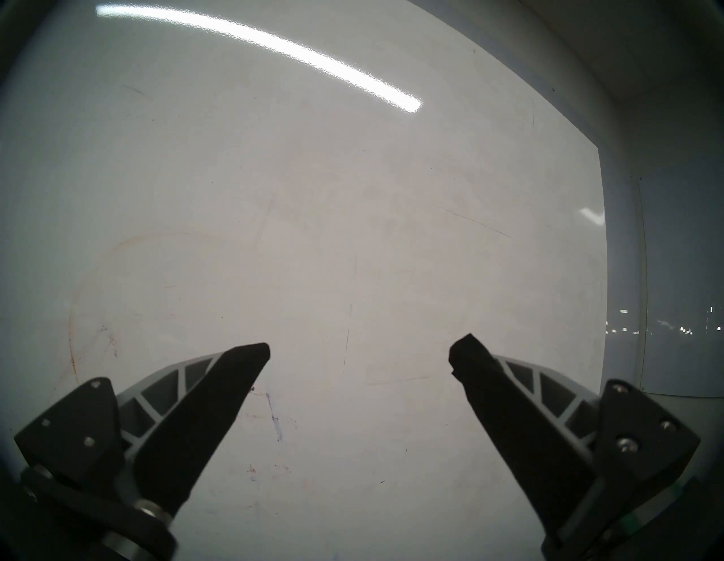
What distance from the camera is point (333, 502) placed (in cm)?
22.4

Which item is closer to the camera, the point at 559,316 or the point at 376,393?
the point at 376,393

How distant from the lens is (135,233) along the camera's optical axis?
18.7 centimetres

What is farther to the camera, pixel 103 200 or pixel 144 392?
pixel 103 200

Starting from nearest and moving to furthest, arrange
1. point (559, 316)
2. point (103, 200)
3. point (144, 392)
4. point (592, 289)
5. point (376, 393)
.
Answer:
point (144, 392), point (103, 200), point (376, 393), point (559, 316), point (592, 289)

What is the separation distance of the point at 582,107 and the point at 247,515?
1750 millimetres

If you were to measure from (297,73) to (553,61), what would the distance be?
1.459 metres

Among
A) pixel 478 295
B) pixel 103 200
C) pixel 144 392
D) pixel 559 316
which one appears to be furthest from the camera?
pixel 559 316

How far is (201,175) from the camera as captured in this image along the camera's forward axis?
0.209m

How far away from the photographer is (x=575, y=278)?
38.9 centimetres

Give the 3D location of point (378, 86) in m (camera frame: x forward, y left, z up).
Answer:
(0.280, -0.022, 0.203)

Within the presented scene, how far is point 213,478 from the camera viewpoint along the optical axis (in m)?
0.190

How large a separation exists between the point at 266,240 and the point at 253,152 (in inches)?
3.04

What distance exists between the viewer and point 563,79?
1.029m

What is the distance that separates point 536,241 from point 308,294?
319 mm

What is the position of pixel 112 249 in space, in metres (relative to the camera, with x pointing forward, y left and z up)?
(0.179, 0.182, 0.019)

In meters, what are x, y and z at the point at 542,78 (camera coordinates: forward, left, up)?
(0.945, -0.753, 0.800)

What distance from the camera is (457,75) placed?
33.0cm

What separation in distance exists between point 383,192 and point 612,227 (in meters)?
1.342

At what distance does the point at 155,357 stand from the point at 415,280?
234 millimetres

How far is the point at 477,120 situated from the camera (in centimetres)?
33.4

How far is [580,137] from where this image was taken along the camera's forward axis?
449 millimetres

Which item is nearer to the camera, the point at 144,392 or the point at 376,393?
the point at 144,392
